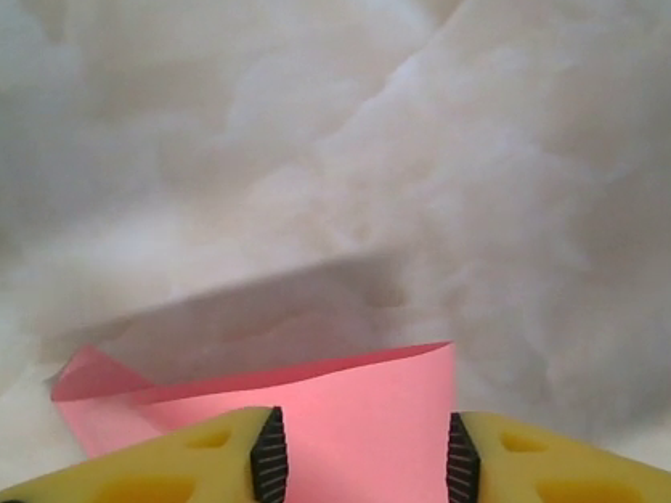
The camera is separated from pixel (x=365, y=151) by 159 mm.
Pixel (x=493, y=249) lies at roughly 181 mm from the camera.
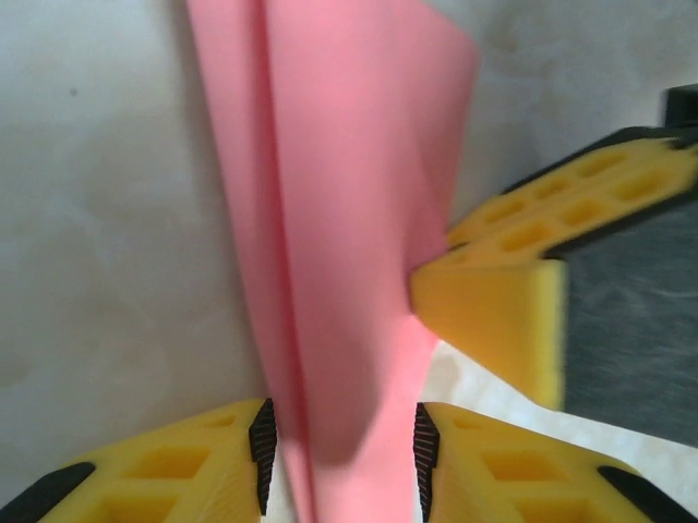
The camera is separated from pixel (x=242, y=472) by 72 mm.
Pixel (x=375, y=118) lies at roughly 100 mm from the camera.
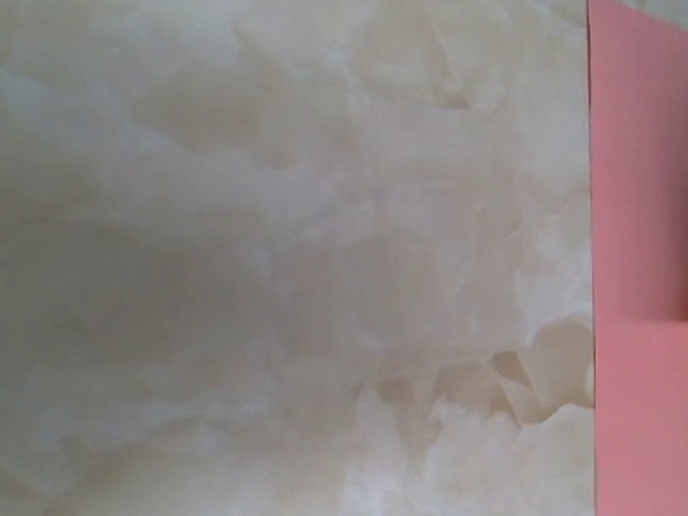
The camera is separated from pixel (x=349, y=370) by 155 mm.
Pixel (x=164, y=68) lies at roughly 142 mm from the camera.
